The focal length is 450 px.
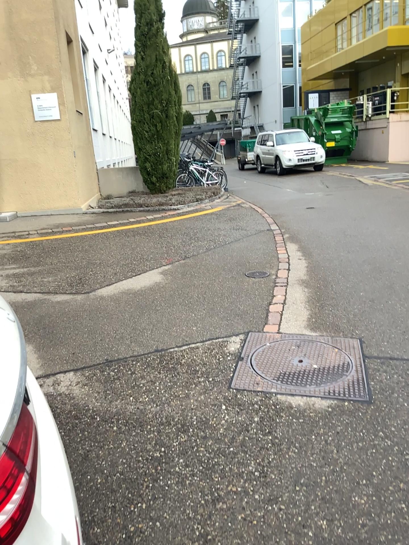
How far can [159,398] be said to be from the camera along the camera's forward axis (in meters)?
2.68

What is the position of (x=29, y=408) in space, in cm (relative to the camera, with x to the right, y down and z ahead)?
(-48, 39, 125)

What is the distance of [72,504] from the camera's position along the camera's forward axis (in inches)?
50.6

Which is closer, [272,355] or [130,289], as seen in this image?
[272,355]

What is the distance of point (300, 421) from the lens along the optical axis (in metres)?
2.41

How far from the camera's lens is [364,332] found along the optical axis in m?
3.40

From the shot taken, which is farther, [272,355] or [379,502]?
[272,355]

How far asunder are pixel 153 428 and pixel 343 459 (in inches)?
38.1

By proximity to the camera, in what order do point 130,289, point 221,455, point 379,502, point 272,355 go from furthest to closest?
point 130,289 → point 272,355 → point 221,455 → point 379,502

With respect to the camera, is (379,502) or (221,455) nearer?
(379,502)

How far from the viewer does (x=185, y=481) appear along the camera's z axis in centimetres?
205

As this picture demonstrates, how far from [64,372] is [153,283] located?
72.0 inches

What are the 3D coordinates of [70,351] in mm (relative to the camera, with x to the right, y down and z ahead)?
(-970, 617, 3295)

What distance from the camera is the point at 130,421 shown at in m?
2.48

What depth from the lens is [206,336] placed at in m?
3.44

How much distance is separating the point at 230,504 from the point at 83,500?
0.64 m

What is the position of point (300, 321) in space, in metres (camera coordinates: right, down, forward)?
(0.78, 0.44, 3.66)

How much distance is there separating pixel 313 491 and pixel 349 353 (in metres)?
1.30

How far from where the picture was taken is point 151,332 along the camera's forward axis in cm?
354

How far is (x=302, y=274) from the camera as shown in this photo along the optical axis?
4660 mm

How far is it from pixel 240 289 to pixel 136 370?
5.32 feet

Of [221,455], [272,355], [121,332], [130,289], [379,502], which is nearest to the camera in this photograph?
[379,502]

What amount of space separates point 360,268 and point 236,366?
2257 millimetres
